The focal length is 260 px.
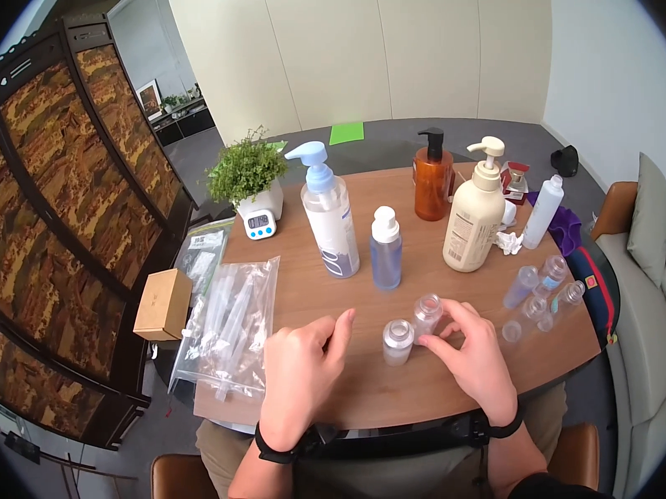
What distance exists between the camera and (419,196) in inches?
19.07

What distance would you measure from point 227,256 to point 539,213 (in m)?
0.65

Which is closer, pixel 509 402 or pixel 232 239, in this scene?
pixel 509 402

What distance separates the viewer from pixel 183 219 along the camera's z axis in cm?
155.9

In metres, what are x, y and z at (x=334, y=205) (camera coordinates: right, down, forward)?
(0.002, -0.061, 0.355)

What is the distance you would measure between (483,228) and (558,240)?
0.31 meters

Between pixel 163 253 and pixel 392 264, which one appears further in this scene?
pixel 163 253

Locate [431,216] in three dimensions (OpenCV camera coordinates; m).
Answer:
(0.204, -0.069, 0.503)

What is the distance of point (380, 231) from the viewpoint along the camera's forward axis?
0.33m

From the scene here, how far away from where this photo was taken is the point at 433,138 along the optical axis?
0.39 meters

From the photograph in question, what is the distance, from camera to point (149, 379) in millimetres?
984

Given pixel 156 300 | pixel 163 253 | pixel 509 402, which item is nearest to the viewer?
pixel 509 402

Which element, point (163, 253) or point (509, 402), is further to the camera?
point (163, 253)

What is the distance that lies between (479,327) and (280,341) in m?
0.22

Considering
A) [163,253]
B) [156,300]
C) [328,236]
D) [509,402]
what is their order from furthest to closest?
[163,253] > [156,300] > [328,236] > [509,402]

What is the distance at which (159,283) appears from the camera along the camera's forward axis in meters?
0.49

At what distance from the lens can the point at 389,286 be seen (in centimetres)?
41.7

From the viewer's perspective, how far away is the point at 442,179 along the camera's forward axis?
440 millimetres

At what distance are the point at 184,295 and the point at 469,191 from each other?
582mm

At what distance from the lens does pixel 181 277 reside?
508 mm

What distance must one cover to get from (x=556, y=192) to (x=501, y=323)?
0.25m

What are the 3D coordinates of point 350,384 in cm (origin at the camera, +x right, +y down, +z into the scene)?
(2.7, 20.5, 35.0)

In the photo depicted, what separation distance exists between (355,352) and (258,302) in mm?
192
